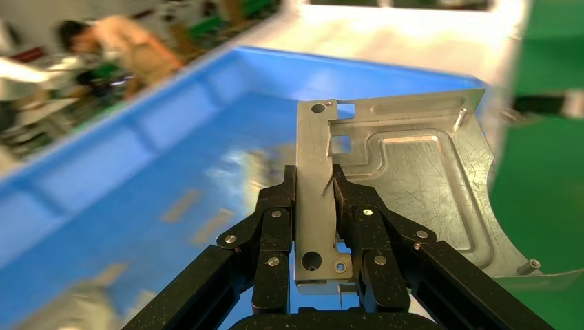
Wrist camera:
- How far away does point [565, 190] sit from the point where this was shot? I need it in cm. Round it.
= 55
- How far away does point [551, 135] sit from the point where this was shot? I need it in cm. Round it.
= 66
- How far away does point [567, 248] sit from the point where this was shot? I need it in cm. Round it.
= 47
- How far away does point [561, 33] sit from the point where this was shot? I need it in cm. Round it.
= 100
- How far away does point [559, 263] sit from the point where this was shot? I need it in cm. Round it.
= 45
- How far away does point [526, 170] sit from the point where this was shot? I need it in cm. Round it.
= 60
